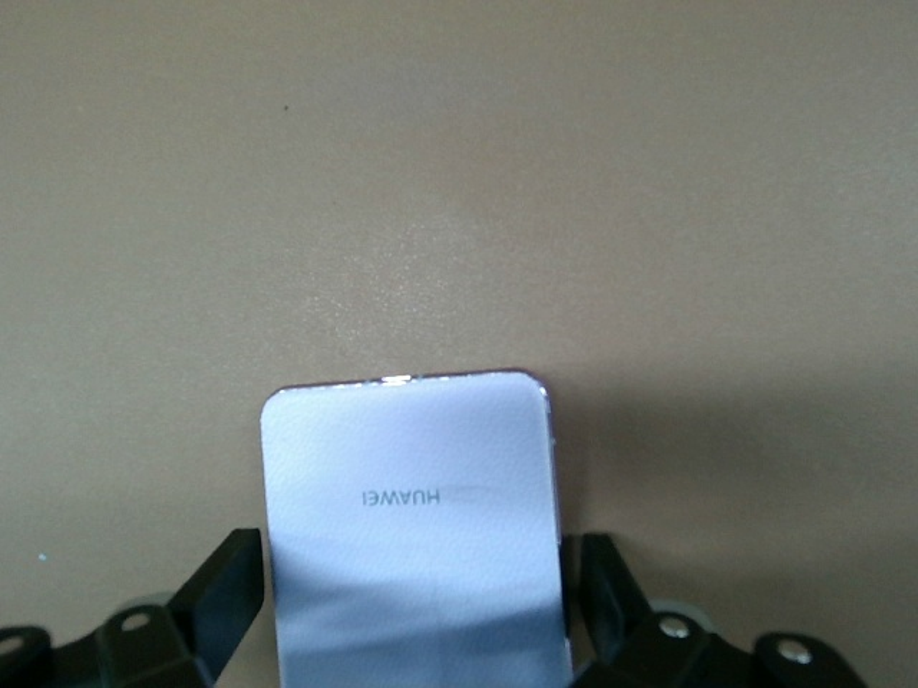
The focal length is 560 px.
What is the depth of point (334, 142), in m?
0.16
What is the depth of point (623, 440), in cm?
14.5
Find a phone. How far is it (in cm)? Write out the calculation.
Pixel: (416, 533)
Opposite edges: (269, 548), (558, 525)
Span in pixels = sqrt((558 - 269)^2 + (548 - 525)^2) = 290 px
Actual span: about 7.0 cm
Distance = focal length * actual span / span in pixels = 560 * 7.0 / 290 = 13.5 cm
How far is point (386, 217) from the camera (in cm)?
15.6
